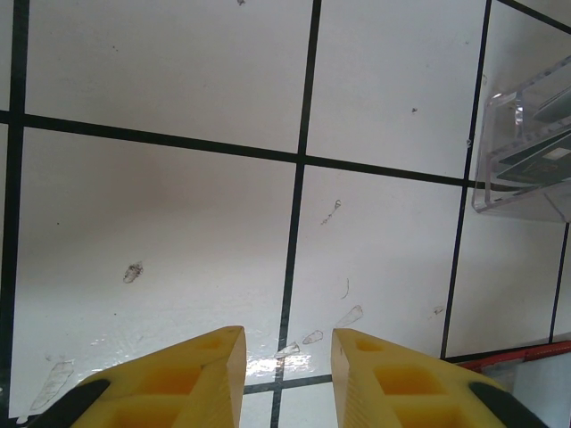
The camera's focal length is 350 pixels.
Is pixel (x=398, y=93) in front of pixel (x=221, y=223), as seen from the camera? No
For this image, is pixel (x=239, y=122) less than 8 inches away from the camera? Yes
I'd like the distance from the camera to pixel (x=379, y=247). 6.7 inches
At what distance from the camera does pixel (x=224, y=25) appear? 5.2 inches
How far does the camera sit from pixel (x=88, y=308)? 4.8 inches
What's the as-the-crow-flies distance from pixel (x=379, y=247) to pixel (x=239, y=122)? 3.5 inches
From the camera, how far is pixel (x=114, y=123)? 4.7 inches
